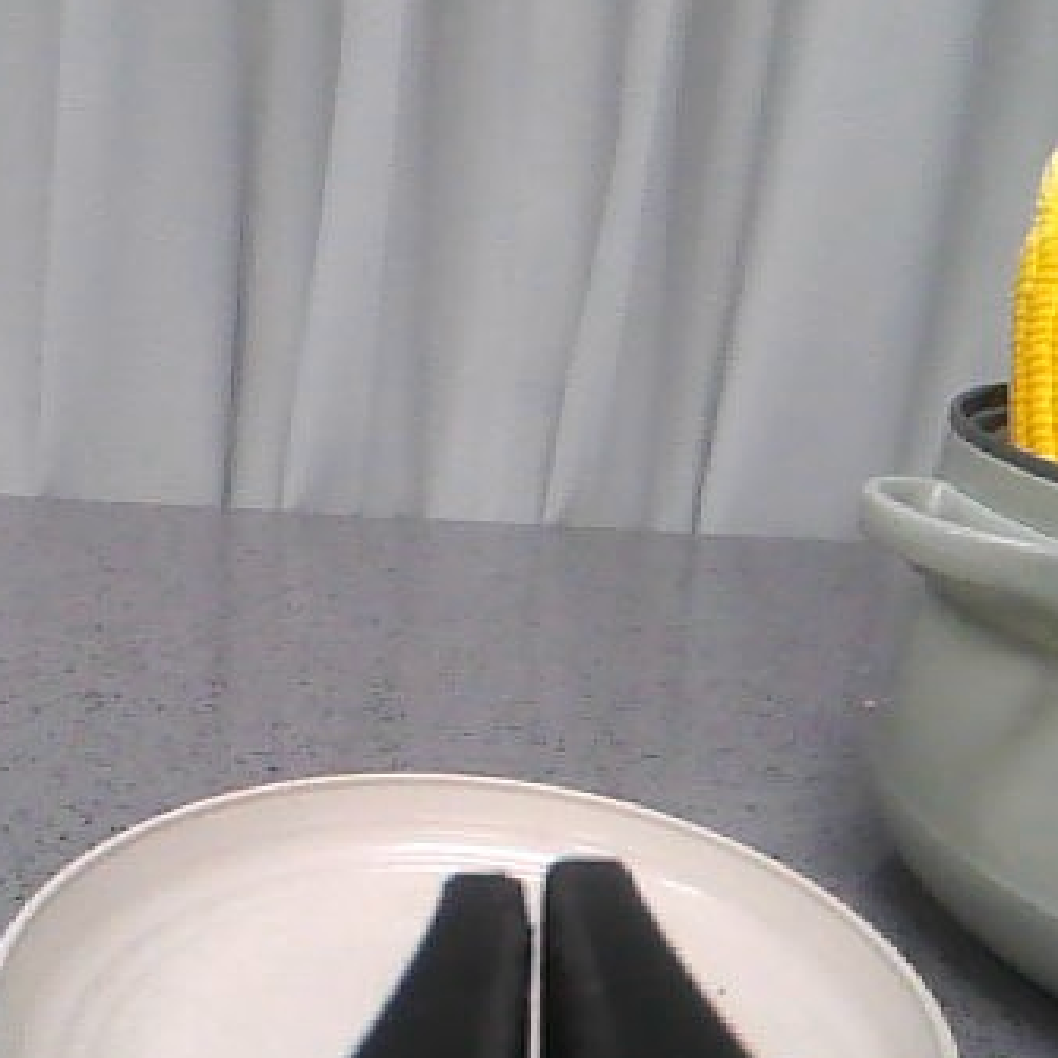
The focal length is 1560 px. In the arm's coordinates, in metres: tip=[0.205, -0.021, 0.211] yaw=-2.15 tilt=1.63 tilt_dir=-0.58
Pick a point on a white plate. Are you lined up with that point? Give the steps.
White plate: pixel (254, 977)
Where the gripper would land if lowered vertically: below the image
Gap right in the image ≈ -0.044 m
Gap up in the image ≈ 0.204 m
Image right, in the arm's axes = (cos(yaw), sin(yaw)) = (cos(-2.15), sin(-2.15)) = (-0.547, -0.837)
Image up, in the arm's axes = (-sin(yaw), cos(yaw)) = (0.837, -0.547)
Move = gap right × image right + gap up × image up = -0.044 × (-0.547, -0.837) + 0.204 × (0.837, -0.547) = (0.195, -0.075) m
Goal = tip + move = (0.205, -0.021) + (0.195, -0.075) = (0.400, -0.096) m
Distance to move = √(0.195² + (-0.075)²) = 0.209 m
Lined up (within 0.02 m)? 0.209 ≥ 0.02, so no
